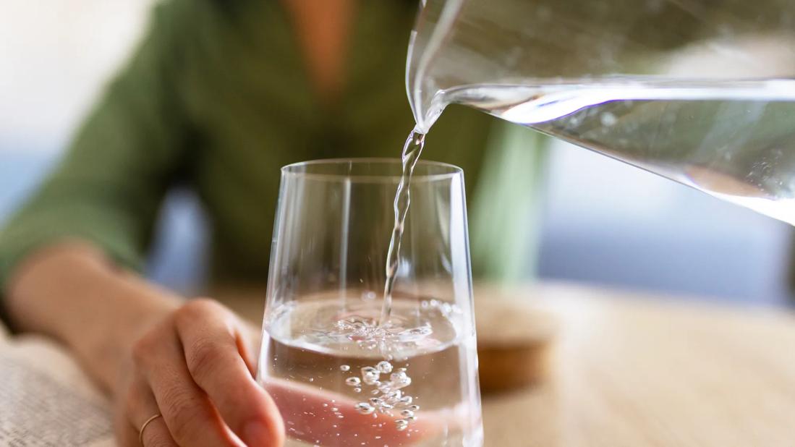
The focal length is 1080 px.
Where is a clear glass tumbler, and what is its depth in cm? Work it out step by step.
Pixel: (346, 304)
Endpoints: (355, 161), (384, 443)
Apparent span = sqrt((384 - 355)^2 + (443 - 161)^2) = 283 px
True span: about 10.2 cm
Distance = focal length * true span / apparent span = 1080 * 10.2 / 283 = 38.9 cm
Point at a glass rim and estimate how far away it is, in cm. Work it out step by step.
Pixel: (370, 177)
Endpoints: (281, 169), (462, 171)
Apparent span = sqrt((462 - 281)^2 + (171 - 169)^2) = 181 px
True span: about 6.7 cm
Distance = focal length * true span / apparent span = 1080 * 6.7 / 181 = 40.0 cm
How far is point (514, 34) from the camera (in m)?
0.359
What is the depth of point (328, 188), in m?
0.388
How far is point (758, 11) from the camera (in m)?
0.333
